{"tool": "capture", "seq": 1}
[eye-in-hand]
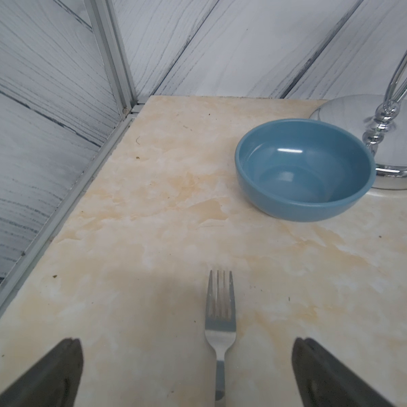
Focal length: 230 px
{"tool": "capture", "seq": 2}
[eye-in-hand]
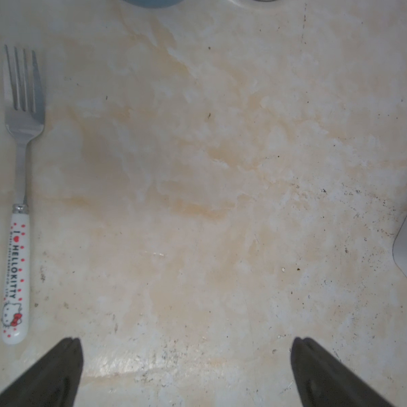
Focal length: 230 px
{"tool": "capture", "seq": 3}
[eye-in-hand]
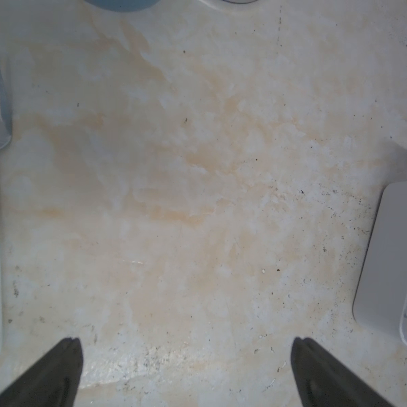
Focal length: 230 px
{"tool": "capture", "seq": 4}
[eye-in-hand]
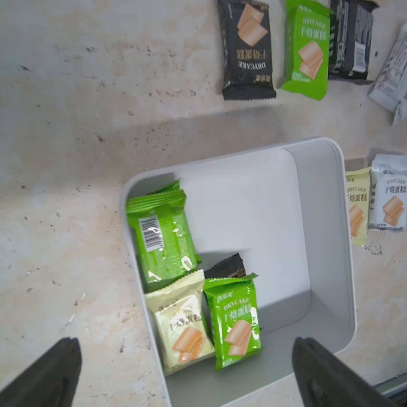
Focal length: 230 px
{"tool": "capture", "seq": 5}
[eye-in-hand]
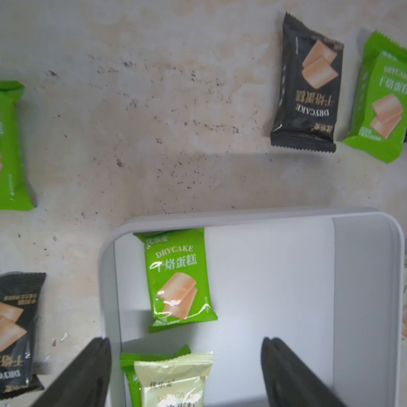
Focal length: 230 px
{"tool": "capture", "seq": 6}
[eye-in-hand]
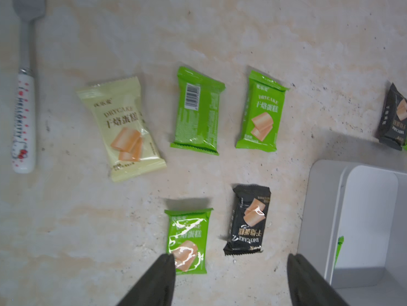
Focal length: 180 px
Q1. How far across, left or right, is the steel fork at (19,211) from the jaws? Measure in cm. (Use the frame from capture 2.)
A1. Maybe 10.7 cm left.

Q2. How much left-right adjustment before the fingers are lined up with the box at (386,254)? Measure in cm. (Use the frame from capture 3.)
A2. It comes to 25.6 cm right.

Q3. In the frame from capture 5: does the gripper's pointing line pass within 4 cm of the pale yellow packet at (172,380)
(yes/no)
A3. No.

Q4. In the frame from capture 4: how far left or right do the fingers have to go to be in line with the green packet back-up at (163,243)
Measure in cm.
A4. It's 0.9 cm left.

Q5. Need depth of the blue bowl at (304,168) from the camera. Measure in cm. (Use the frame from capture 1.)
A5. Around 24.2 cm.

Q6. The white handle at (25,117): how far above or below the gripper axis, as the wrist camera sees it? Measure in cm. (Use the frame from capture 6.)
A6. I'd say 3.8 cm up.

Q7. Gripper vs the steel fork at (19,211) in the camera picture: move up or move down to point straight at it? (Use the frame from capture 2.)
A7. Head up to aim at the steel fork at (19,211).

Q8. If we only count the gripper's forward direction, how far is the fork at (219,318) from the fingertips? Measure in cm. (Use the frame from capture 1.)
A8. Close to 5.7 cm.

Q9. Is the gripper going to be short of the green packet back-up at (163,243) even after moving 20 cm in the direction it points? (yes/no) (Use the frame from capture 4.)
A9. No.

